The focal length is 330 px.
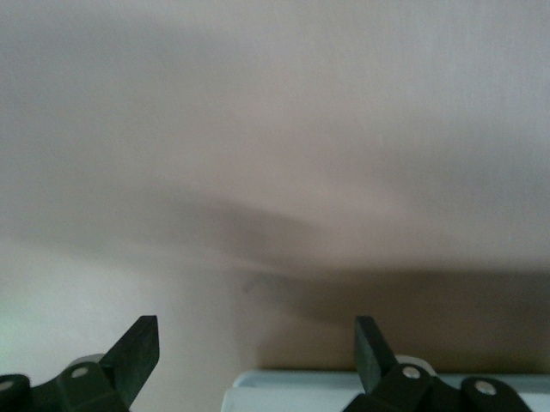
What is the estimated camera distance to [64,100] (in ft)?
0.58

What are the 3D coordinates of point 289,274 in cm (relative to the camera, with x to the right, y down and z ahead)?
(0.7, 4.2, 21.7)

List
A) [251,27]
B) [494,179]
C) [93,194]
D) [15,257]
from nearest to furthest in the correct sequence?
[251,27] < [494,179] < [93,194] < [15,257]

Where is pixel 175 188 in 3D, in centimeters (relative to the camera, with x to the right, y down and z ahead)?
(-6.0, -1.3, 19.6)

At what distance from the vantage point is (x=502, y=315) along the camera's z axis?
22.0 centimetres

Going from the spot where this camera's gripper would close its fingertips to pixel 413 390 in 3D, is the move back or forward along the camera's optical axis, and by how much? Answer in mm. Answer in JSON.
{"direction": "back", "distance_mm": 68}

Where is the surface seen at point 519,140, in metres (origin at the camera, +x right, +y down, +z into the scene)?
(0.124, -0.036, 0.169)

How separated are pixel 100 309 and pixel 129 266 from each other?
0.05 meters

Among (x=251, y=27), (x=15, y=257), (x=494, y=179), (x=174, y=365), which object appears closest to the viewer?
(x=251, y=27)

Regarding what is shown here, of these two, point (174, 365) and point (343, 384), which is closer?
point (343, 384)

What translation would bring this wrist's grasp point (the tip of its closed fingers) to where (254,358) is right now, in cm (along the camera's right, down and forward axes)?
(-0.7, 5.2, 9.0)

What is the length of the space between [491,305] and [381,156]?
0.13 m

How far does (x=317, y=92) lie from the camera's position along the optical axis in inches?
6.55

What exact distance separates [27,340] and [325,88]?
0.972 ft

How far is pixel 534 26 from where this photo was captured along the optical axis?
14.7 centimetres

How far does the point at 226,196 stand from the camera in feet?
0.64

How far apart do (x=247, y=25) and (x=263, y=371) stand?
0.777 feet

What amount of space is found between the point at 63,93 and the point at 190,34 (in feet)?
0.26

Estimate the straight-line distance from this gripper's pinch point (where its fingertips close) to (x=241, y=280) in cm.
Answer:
6.1

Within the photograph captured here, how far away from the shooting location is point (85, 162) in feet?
0.63

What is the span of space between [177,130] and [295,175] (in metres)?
0.07

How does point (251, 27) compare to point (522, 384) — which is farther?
point (522, 384)

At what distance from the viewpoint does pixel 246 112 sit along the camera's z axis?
0.569 feet

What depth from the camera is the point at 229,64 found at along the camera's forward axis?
16.4 centimetres

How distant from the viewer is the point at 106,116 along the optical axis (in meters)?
0.18

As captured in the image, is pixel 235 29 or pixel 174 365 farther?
pixel 174 365

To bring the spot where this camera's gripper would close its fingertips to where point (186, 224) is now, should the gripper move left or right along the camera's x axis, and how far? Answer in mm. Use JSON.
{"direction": "left", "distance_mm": 46}
